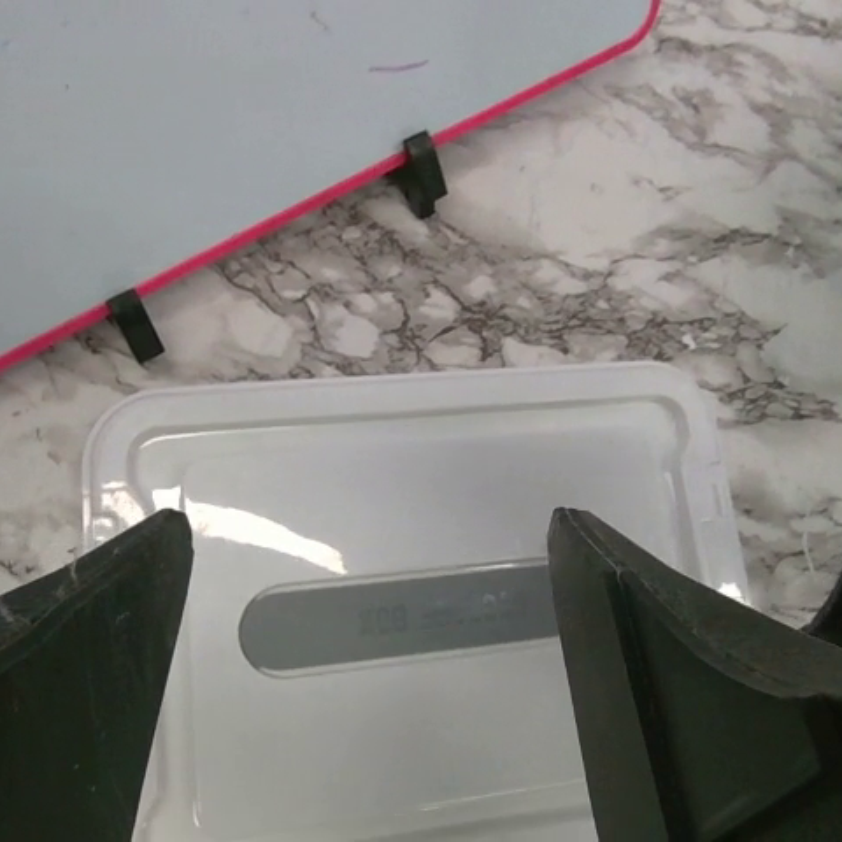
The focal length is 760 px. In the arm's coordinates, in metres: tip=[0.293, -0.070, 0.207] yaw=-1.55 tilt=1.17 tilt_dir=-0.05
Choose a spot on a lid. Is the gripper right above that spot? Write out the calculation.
Lid: at (369, 711)
Where the gripper would land: (315, 597)
Gap right in the picture ≈ 0.024 m
Gap up in the picture ≈ -0.047 m
Picture right, in the arm's axes = (cos(yaw), sin(yaw)) = (cos(-1.55), sin(-1.55)) = (0.021, -1.000)
Picture up, in the arm's axes = (-sin(yaw), cos(yaw)) = (1.000, 0.021)
Move = gap right × picture right + gap up × picture up = 0.024 × (0.021, -1.000) + (-0.047) × (1.000, 0.021) = (-0.046, -0.025) m
Target = tip + move = (0.293, -0.070) + (-0.046, -0.025) = (0.247, -0.095) m
Length of the move = √((-0.046)² + (-0.025)²) = 0.052 m
Lined up (within 0.02 m)? 0.052 ≥ 0.02, so no
